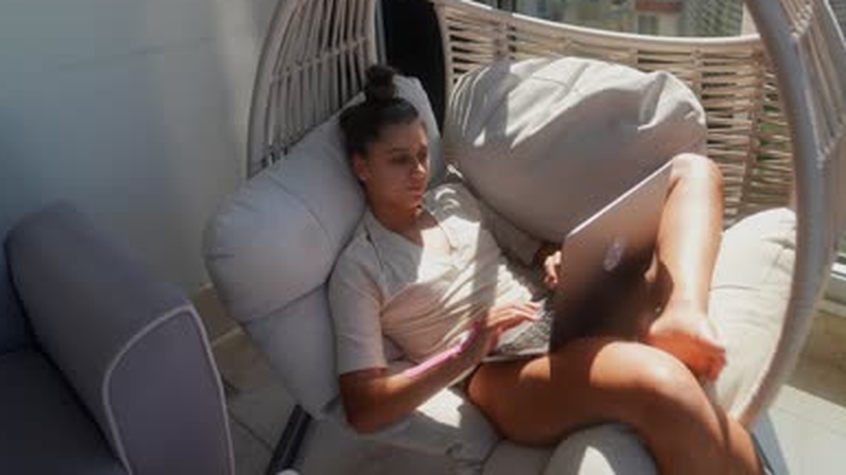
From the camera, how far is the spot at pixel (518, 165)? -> 1.86 meters.
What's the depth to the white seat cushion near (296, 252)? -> 1.62 meters.
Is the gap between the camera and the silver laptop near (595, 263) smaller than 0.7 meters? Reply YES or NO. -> NO.
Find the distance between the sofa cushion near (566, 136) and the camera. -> 1.81 meters.
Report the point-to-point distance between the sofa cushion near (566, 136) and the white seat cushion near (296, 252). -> 0.61 meters.
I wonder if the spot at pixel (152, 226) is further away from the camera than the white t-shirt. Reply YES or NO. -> YES.
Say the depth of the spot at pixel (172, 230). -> 2.35 meters.
